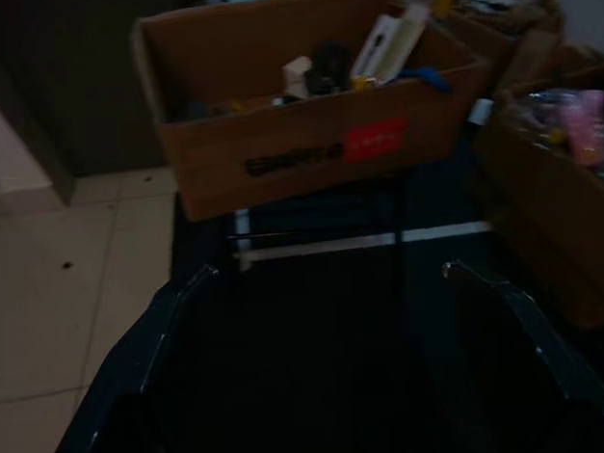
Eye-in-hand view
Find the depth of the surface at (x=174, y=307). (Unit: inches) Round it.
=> 3 inches
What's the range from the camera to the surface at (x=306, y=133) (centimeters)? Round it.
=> 53 centimeters
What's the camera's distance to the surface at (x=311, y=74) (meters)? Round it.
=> 0.66 meters
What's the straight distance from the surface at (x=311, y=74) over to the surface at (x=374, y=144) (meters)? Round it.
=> 0.18 meters
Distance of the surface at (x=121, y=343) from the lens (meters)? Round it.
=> 0.07 meters
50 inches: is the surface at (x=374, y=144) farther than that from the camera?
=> no
